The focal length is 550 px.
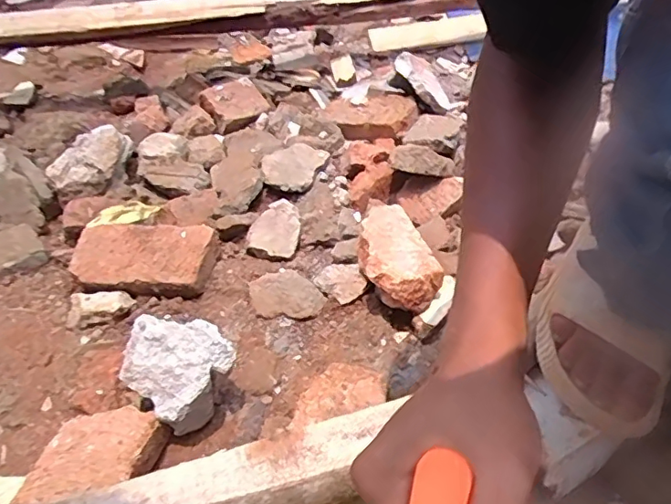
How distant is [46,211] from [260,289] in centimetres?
33.4

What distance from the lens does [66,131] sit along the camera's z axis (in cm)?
83.5

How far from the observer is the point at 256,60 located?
41.18 inches

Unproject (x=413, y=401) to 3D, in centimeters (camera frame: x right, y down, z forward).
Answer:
(3.6, 6.9, 25.5)

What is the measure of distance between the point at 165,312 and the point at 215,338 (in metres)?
0.156

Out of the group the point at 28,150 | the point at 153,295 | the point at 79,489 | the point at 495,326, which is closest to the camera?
the point at 495,326

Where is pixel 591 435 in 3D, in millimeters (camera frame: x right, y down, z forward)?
(214, 153, 455)

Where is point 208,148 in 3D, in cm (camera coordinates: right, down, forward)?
(-19.3, -15.8, 83.9)

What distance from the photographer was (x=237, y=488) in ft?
1.315

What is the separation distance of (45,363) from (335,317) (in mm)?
311

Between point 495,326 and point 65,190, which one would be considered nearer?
point 495,326

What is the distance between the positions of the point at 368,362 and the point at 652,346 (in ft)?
0.874

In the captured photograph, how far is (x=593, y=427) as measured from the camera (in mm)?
455

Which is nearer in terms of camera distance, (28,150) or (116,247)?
(116,247)

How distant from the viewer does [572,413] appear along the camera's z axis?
0.460 meters

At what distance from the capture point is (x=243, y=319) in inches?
24.68

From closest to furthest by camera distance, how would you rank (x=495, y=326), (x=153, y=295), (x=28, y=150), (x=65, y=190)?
(x=495, y=326) → (x=153, y=295) → (x=65, y=190) → (x=28, y=150)

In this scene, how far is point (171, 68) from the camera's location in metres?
1.072

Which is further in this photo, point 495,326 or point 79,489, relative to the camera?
point 79,489

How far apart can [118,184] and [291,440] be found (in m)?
0.510

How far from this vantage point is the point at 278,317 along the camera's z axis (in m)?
0.626

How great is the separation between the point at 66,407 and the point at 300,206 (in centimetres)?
35.3

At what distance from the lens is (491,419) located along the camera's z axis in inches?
9.65
